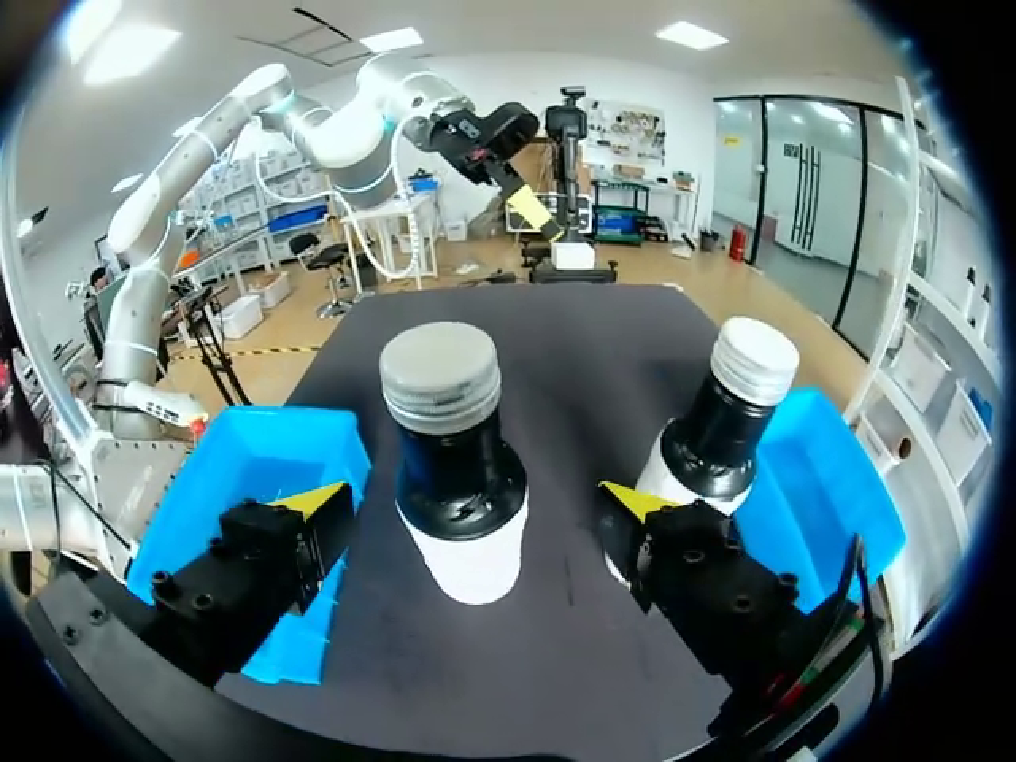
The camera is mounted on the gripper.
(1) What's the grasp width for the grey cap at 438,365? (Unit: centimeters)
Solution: 3.6 centimeters
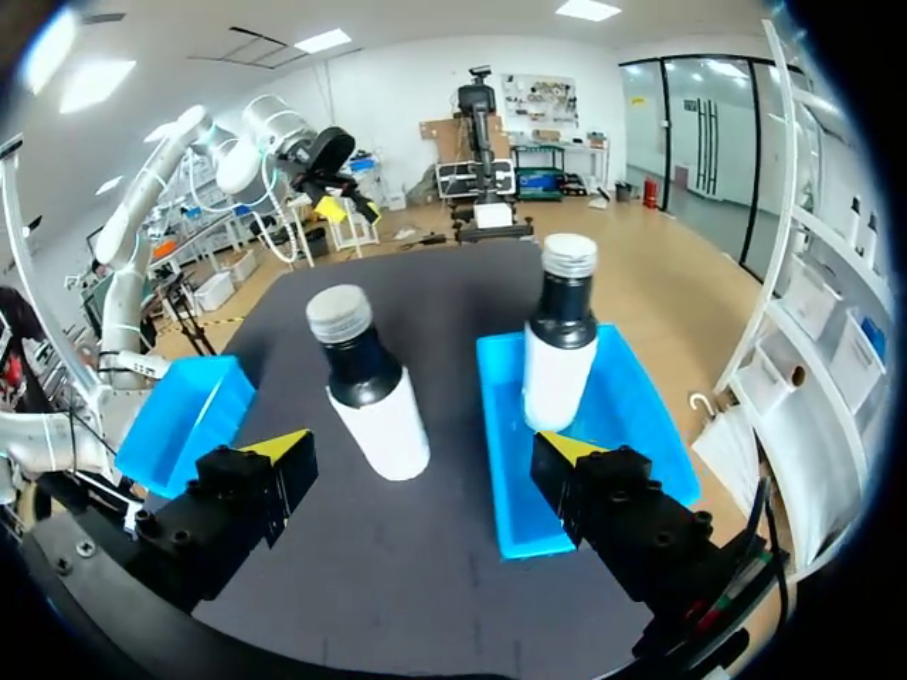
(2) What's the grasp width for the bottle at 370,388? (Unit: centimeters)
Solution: 6.1 centimeters
